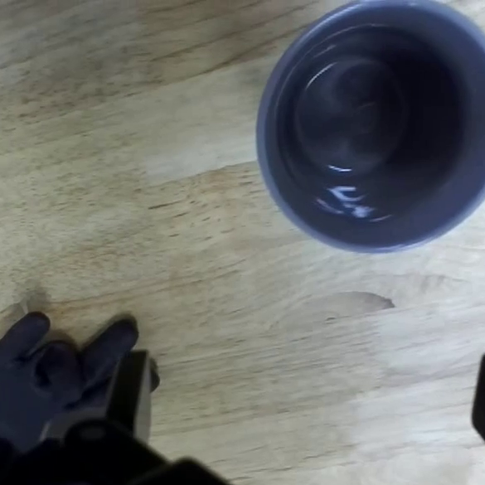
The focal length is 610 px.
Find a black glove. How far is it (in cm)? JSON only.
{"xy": [31, 382], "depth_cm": 38.6}
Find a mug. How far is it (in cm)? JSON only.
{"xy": [395, 98], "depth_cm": 30.8}
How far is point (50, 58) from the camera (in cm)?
33.7
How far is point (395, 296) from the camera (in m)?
0.354
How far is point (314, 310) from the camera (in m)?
0.363
